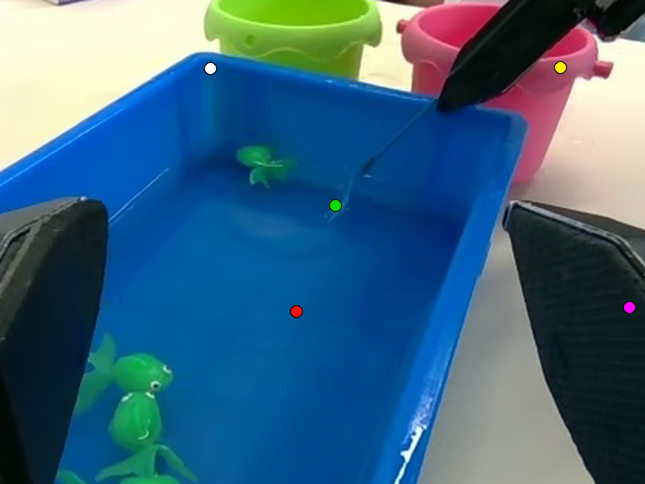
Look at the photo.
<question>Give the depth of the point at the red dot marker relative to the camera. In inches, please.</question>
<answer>11.1 inches</answer>
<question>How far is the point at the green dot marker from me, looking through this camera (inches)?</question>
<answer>14.3 inches</answer>
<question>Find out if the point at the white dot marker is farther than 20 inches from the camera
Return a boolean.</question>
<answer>false</answer>
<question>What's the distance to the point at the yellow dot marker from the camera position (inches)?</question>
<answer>11.5 inches</answer>
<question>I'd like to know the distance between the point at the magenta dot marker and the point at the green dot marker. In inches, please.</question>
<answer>11.7 inches</answer>
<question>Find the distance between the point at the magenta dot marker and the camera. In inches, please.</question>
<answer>2.8 inches</answer>
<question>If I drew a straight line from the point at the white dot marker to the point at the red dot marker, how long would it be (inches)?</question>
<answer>6.5 inches</answer>
